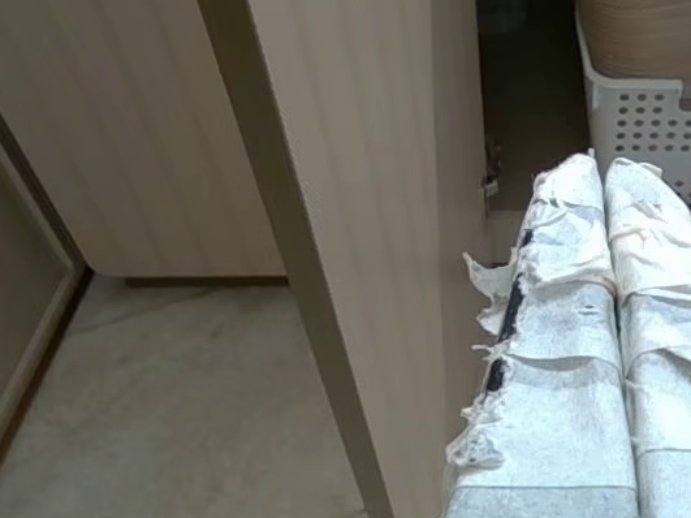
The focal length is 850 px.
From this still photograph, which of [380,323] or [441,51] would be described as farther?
[441,51]

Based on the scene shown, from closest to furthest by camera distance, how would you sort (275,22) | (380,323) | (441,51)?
(275,22) < (380,323) < (441,51)

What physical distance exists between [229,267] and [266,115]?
738 mm

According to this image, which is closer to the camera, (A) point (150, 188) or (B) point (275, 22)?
(B) point (275, 22)

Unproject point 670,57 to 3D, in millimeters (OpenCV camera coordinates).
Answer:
(301, -189, 748)

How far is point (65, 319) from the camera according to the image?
1027 millimetres

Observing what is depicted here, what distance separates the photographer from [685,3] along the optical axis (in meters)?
0.71

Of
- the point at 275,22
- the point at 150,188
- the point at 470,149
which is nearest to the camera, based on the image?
the point at 275,22

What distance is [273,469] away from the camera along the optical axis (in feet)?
2.82

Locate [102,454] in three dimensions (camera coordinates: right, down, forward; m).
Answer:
(-0.233, 0.194, 0.911)

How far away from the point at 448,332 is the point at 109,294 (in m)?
0.55

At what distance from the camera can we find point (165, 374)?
3.153ft

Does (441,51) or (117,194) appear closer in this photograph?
(441,51)

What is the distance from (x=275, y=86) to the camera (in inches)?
10.31

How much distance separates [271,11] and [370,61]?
12.5 centimetres

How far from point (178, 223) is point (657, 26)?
0.54m

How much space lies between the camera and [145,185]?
3.040ft

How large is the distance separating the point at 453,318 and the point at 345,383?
11.61 inches

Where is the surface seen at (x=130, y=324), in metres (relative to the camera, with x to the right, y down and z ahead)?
(-0.231, 0.073, 1.018)

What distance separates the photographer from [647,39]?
29.27 inches

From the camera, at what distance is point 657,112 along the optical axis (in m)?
0.77

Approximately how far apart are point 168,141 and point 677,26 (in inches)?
19.57

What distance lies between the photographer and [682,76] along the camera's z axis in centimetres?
75.7
